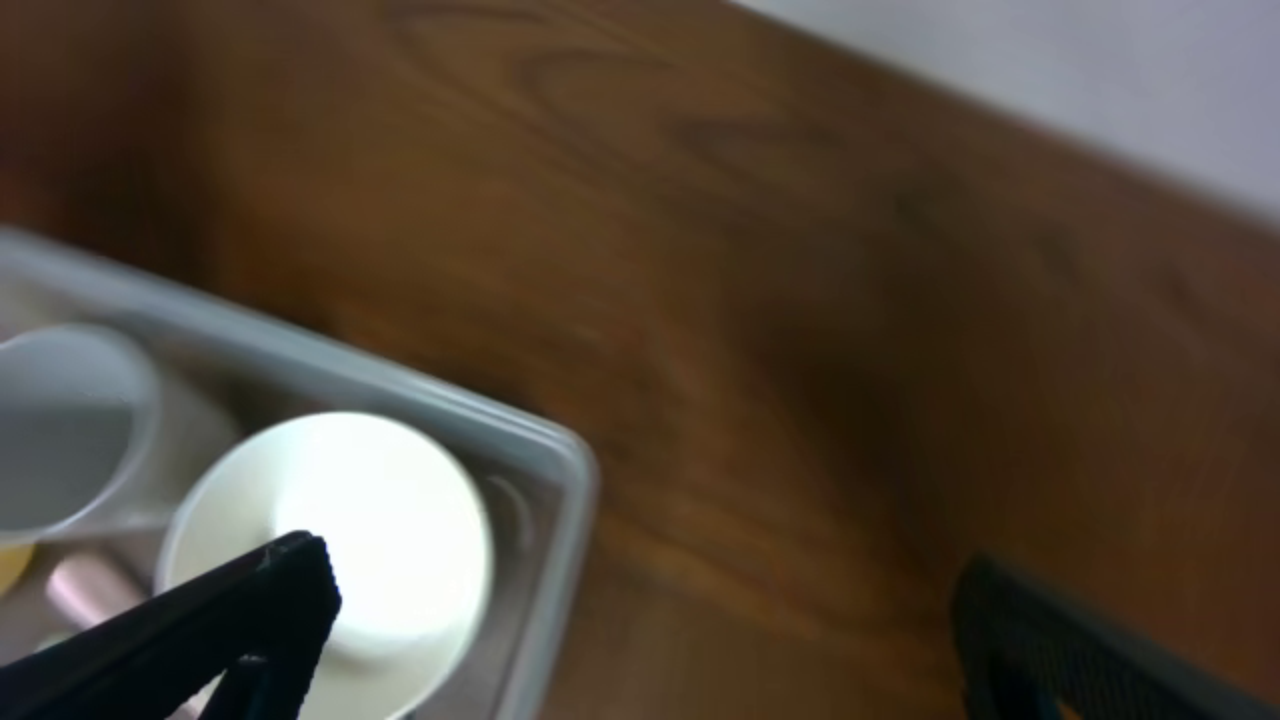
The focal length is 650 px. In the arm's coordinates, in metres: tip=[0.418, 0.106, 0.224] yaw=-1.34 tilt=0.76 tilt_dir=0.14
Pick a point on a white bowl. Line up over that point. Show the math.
White bowl: at (407, 527)
Spot straight below the gripper: (597, 584)
Error right in the image ≈ -0.078 m
Error up in the image ≈ 0.022 m
Image right, in the arm's axes = (cos(yaw), sin(yaw)) = (cos(-1.34), sin(-1.34)) = (0.229, -0.973)
Image up, in the arm's axes = (-sin(yaw), cos(yaw)) = (0.973, 0.229)
Move = error right * image right + error up * image up = -0.078 * (0.229, -0.973) + 0.022 * (0.973, 0.229) = (0.004, 0.081) m
Target = tip + move = (0.418, 0.106) + (0.004, 0.081) = (0.422, 0.187) m
Distance to move = sqrt(0.004^2 + 0.081^2) = 0.081 m
Lined up before the move (within 0.02 m)? 0.081 >= 0.02, so no
